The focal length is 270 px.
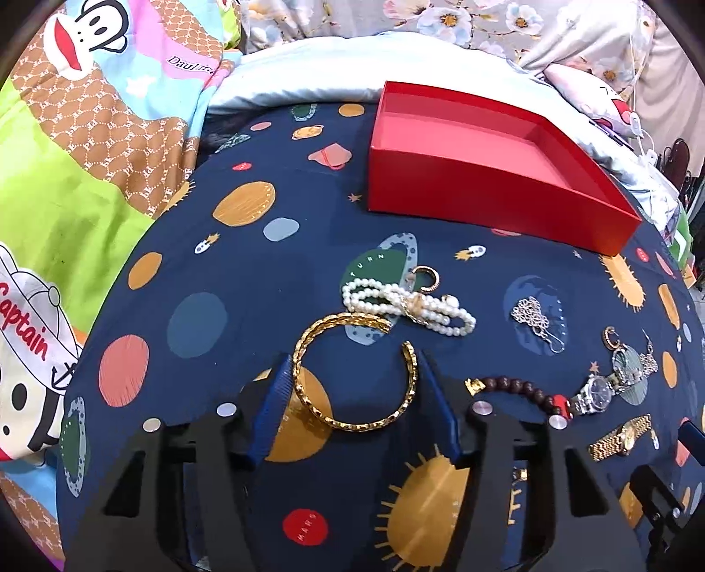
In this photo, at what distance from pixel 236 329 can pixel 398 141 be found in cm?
24.0

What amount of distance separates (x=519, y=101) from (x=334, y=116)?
1.224 ft

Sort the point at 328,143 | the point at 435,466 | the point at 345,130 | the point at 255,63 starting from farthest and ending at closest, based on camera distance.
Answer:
the point at 255,63
the point at 345,130
the point at 328,143
the point at 435,466

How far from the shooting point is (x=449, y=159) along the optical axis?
0.139 meters

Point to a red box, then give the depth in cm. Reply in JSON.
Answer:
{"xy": [494, 198], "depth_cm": 15.5}

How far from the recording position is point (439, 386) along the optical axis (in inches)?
3.51

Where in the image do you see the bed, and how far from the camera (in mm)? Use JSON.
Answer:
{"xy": [185, 273], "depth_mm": 155}

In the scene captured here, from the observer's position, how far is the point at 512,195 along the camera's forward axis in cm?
14.9

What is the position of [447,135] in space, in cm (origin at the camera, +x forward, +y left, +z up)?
(27.4, -11.2, 18.0)

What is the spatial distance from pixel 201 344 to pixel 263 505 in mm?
88

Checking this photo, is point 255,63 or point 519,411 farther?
point 255,63

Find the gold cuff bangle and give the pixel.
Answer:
[353, 379]

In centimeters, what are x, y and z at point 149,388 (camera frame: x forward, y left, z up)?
(11.0, 11.2, -5.6)

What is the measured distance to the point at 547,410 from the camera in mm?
103

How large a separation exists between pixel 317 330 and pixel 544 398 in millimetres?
125

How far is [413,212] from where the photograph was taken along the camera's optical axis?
177 mm

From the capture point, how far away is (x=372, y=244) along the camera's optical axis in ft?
0.547

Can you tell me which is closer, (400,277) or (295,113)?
(400,277)

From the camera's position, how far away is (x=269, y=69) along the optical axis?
0.384 metres

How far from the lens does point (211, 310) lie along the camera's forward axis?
140mm

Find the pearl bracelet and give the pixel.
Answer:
[410,304]
